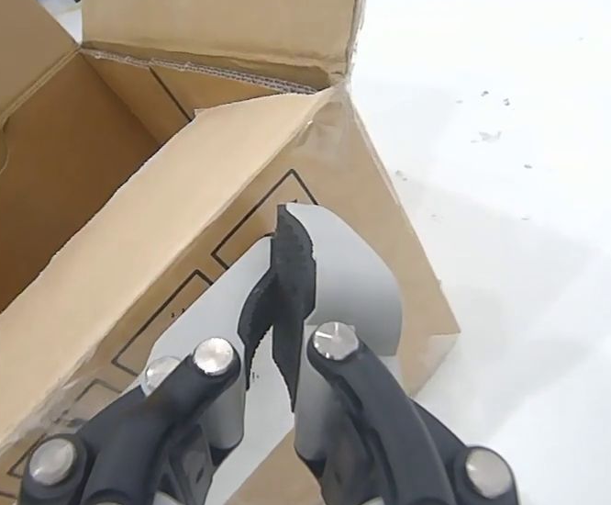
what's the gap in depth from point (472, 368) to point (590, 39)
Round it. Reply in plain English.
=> Approximately 9 cm.
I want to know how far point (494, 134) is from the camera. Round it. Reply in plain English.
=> Around 31 cm.
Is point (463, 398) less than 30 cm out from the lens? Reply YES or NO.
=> YES
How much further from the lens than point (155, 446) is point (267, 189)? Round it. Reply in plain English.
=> Point (267, 189) is farther by 6 cm.
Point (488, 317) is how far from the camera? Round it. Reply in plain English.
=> Its depth is about 24 cm.
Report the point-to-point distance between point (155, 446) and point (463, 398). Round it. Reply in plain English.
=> 19 cm
